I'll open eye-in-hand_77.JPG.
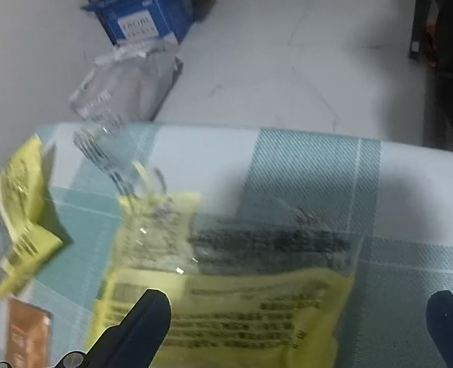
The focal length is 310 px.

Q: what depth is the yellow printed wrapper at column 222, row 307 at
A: Roughly 0.124 meters
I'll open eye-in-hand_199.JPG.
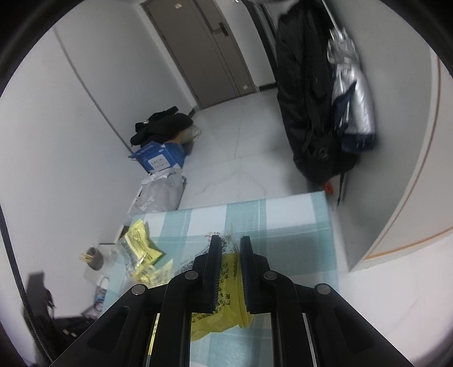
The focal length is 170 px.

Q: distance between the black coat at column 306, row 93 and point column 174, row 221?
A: Roughly 0.358 meters
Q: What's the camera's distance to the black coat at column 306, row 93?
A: Roughly 0.258 meters
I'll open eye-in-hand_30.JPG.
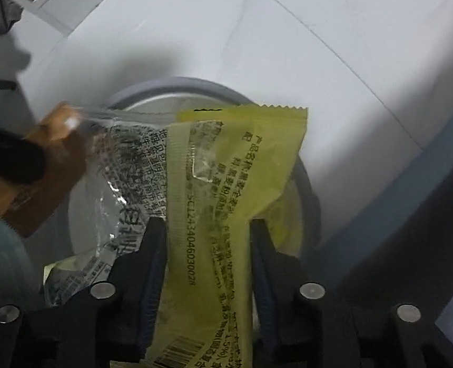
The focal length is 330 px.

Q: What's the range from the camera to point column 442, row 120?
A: Roughly 0.420 meters
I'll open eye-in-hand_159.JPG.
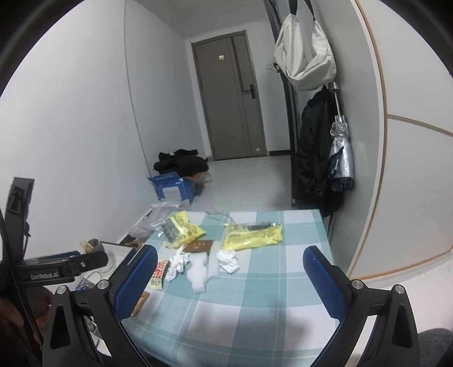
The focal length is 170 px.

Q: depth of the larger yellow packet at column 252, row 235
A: Roughly 0.357 meters
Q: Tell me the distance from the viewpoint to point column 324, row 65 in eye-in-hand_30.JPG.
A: Roughly 0.453 meters
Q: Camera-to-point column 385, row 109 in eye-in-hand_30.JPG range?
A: Roughly 0.437 meters
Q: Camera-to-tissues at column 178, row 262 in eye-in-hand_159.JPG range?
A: Roughly 0.311 meters
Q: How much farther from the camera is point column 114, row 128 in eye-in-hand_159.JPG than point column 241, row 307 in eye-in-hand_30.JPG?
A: 0.851 meters
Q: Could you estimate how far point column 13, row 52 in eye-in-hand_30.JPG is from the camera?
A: Roughly 0.561 meters
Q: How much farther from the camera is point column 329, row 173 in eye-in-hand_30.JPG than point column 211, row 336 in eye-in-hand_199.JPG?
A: 0.279 meters
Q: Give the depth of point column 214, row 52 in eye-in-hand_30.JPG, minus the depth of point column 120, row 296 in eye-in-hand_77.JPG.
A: 0.336 meters
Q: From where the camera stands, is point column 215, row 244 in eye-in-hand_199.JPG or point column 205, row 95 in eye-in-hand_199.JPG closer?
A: Point column 215, row 244 in eye-in-hand_199.JPG
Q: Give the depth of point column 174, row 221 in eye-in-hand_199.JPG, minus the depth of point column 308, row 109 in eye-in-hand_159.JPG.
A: -0.119 meters
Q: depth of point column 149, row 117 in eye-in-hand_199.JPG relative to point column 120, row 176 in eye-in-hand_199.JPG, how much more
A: Roughly 0.346 meters
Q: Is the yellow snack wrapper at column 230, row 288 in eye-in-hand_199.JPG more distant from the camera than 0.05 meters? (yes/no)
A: Yes
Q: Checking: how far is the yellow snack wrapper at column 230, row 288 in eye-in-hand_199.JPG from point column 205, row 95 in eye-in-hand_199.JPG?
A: Roughly 2.500 meters
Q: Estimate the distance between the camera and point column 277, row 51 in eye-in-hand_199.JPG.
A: Roughly 0.225 meters
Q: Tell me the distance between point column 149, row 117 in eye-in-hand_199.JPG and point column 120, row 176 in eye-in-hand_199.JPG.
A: Roughly 0.710 meters
